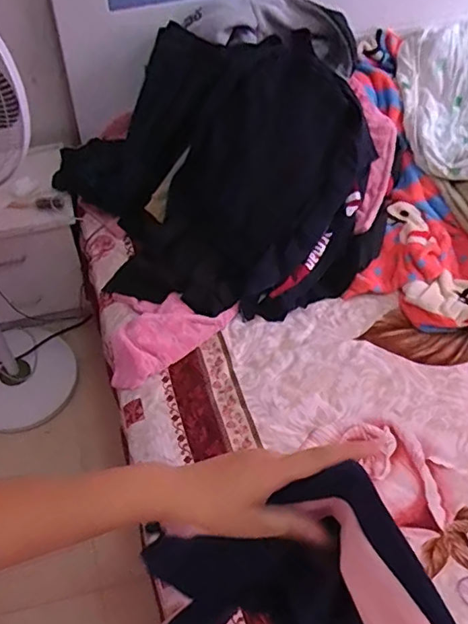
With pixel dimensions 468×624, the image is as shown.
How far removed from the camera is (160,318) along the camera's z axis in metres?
1.27

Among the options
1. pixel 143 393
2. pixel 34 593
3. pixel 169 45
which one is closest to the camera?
pixel 143 393

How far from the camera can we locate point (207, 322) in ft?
4.26

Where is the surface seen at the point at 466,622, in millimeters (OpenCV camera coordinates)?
(416, 557, 905)

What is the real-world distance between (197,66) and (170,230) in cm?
46.5

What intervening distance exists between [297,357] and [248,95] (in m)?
0.66

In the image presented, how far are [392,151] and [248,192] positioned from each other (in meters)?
0.41

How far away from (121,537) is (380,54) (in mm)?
1623

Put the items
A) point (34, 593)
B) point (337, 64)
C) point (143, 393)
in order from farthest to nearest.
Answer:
point (337, 64), point (34, 593), point (143, 393)

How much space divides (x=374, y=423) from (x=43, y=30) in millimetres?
1365

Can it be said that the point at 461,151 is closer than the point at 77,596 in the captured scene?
No

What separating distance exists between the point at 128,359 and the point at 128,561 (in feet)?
2.04

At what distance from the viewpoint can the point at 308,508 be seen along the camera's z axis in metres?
0.40

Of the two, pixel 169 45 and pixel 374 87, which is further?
pixel 374 87

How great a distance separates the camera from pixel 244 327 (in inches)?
51.84

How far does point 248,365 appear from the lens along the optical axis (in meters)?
1.25

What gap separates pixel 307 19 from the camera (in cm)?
166.8

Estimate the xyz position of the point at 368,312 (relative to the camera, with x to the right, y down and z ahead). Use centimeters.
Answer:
(32.6, 1.1, 135.7)

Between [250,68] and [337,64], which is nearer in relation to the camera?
[250,68]

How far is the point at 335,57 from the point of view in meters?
1.70

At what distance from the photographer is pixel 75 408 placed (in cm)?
170.0

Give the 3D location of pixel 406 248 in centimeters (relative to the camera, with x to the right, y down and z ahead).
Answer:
(42.5, -14.7, 141.3)

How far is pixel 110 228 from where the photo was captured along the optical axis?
1.51 meters
